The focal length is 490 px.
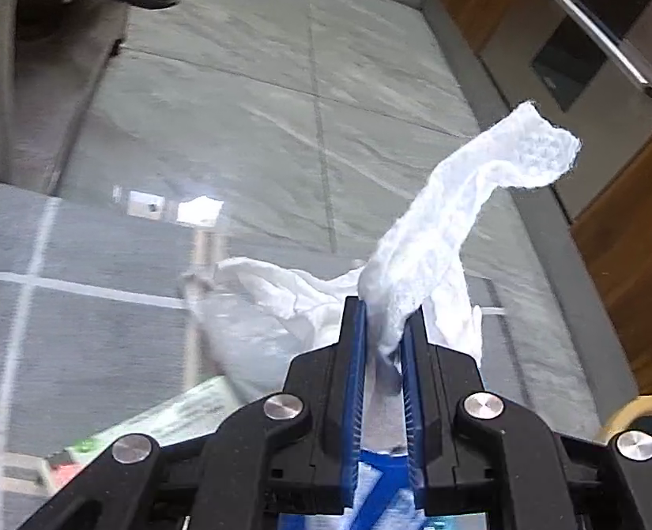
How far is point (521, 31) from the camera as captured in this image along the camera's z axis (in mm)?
1001

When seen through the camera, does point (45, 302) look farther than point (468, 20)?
No

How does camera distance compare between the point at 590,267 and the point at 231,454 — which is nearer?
the point at 231,454

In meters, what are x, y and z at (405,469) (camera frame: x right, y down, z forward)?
(0.043, 0.120, 0.263)

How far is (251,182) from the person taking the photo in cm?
74.5

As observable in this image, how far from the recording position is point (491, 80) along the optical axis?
1108mm

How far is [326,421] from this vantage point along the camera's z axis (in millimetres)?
82

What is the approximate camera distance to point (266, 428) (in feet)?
0.252

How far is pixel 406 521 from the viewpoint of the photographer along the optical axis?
243 mm

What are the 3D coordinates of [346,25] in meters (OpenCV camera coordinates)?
(0.046, -0.654, 1.222)

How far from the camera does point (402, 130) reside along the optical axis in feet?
3.278

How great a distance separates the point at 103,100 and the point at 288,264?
55.0 centimetres

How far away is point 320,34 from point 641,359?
102.4cm

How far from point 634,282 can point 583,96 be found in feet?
1.259

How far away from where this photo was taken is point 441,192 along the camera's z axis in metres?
0.135

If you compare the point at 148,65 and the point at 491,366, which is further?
the point at 148,65

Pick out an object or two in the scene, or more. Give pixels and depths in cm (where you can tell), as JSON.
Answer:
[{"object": "clear plastic bag", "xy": [248, 321]}, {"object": "white paper towel", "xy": [454, 201], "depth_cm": 13.3}]

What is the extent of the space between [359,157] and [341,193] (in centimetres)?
11.6
